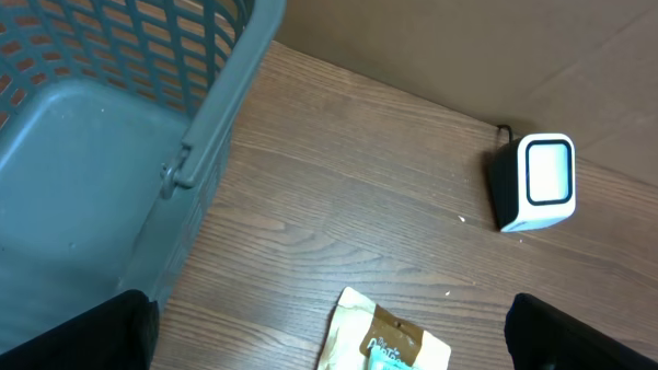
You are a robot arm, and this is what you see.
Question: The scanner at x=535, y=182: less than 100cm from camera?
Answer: yep

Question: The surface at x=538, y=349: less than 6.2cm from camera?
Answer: nope

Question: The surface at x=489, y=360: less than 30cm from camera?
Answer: nope

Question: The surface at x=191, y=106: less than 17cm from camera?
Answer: nope

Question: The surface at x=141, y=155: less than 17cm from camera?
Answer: nope

